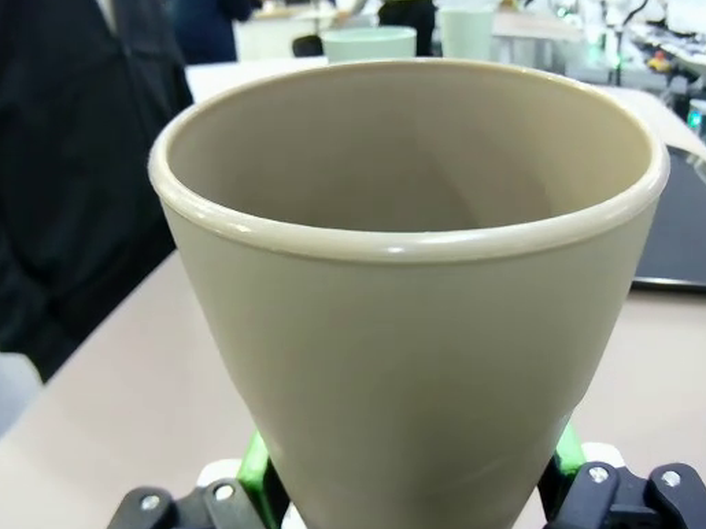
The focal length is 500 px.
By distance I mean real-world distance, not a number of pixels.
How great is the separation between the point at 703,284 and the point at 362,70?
0.34 metres

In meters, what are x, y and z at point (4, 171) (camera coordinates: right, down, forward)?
(-0.374, -0.095, 0.440)

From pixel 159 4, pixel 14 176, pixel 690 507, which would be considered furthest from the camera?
pixel 159 4

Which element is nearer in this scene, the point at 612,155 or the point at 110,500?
the point at 612,155

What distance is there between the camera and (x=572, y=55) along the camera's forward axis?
2115mm

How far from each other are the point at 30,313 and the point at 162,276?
21.7 cm

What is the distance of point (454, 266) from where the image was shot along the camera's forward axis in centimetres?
5.1

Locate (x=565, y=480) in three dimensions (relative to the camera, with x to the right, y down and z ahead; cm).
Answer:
(4.6, 4.8, 9.7)

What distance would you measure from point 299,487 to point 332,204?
0.06m

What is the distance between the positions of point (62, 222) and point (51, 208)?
0.02m

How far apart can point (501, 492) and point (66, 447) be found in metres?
0.27

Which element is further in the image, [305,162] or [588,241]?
[305,162]

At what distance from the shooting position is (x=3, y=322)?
1.519 ft

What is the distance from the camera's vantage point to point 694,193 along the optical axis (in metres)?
0.46

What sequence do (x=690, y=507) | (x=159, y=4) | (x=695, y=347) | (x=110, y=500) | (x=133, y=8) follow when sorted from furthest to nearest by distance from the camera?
(x=159, y=4), (x=133, y=8), (x=695, y=347), (x=110, y=500), (x=690, y=507)

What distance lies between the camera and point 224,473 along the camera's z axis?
0.343ft

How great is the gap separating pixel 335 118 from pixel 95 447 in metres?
0.25

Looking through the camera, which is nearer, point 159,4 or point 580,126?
point 580,126

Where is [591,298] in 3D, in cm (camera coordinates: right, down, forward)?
(3.0, 0.4, 5.9)

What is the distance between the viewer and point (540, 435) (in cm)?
7.7

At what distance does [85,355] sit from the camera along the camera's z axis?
325 mm

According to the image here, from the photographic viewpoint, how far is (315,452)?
0.08 metres

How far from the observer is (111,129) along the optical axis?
514 millimetres
